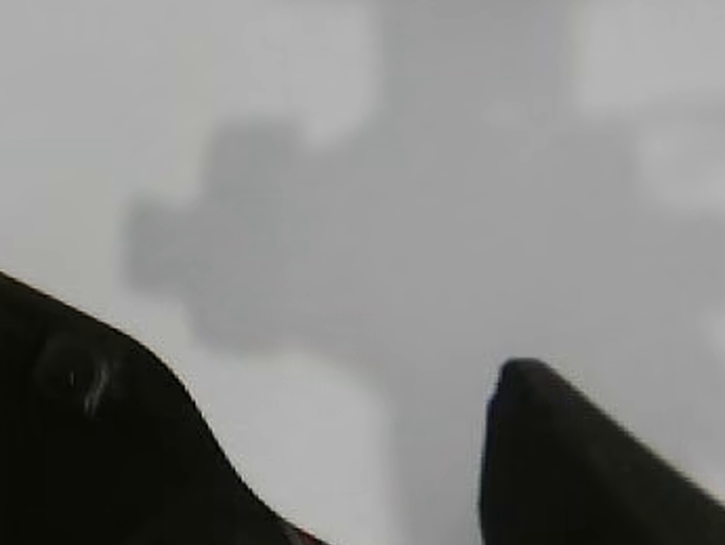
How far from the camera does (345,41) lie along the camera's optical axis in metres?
0.259

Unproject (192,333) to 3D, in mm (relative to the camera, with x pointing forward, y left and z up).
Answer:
(260, 43, -16)

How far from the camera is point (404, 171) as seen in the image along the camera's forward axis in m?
0.258

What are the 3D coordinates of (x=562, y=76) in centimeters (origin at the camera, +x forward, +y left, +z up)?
(25.7, -4.8, 4.8)

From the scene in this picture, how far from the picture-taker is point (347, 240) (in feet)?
0.847

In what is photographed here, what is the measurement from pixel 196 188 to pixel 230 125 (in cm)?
1.8

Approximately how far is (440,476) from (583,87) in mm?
100

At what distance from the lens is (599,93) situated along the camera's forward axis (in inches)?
10.08

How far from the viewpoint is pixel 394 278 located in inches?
10.14

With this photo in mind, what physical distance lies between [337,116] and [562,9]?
0.197 ft

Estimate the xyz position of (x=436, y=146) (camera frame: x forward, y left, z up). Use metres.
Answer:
(0.258, -0.018, 0.031)

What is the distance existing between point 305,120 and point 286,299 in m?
0.045

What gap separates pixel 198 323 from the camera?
0.259 m

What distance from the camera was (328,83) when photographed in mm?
259

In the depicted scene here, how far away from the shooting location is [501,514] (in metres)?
0.121

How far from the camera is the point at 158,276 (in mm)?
260

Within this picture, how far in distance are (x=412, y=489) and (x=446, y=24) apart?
0.376 ft

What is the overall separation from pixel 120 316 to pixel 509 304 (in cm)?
9.7
